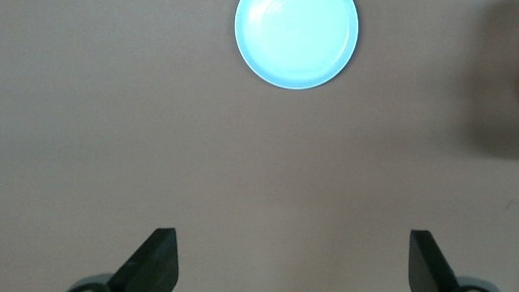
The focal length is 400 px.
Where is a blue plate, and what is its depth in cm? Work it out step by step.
Pixel: (297, 12)
Edge pixels: (235, 26), (357, 26)
Span in the image = 357 − 235 = 122 px
True span ≈ 18.4 cm
Depth = focal length × true span / span in the image = 400 × 18.4 / 122 = 60.3 cm
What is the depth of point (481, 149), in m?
0.64
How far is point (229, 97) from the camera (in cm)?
63.3
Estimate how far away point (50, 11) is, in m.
0.62
